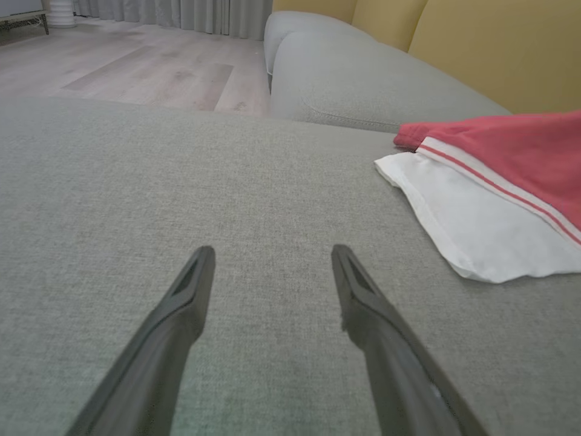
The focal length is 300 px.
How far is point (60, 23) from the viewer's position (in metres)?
2.327

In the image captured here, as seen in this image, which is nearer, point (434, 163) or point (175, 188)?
point (175, 188)

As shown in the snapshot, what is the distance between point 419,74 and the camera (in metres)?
0.791

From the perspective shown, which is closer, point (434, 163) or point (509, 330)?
point (509, 330)

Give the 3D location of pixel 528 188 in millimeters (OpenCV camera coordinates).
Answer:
(195, -24, 250)

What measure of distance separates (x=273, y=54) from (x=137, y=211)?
5.400 ft

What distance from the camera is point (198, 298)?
0.082 m

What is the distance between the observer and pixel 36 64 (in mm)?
1527

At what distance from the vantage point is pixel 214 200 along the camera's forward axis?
19.5 cm

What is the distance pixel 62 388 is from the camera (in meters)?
0.100

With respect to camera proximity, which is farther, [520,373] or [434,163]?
[434,163]

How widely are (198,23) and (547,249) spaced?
3679 millimetres

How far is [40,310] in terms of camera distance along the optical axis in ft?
0.393

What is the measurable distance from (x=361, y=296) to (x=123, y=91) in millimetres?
1678

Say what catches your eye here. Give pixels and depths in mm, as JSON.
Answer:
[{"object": "wide grey sofa seat", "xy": [36, 212], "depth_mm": 162}, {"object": "garment", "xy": [537, 158], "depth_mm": 251}, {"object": "grey armrest", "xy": [356, 85], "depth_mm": 624}]

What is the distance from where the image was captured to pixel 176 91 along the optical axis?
1500 millimetres

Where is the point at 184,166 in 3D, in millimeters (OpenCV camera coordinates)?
(-82, -39, 224)

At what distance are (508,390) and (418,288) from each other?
0.058m
